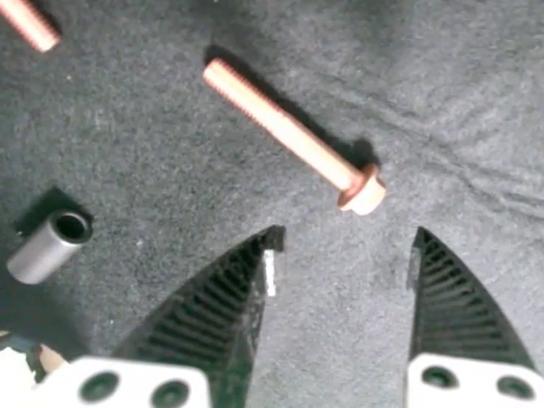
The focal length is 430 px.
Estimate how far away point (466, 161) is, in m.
0.168
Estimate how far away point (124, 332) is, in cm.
21.7
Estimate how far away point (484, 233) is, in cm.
18.5
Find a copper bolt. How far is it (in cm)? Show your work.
Pixel: (292, 135)
Endpoints: (221, 58), (377, 205)
Size in pixels = sqrt((377 - 221)^2 + (205 - 58)^2) = 214 px
True size ≈ 7.9 cm
Distance = focal length * true size / size in pixels = 430 * 7.9 / 214 = 15.9 cm
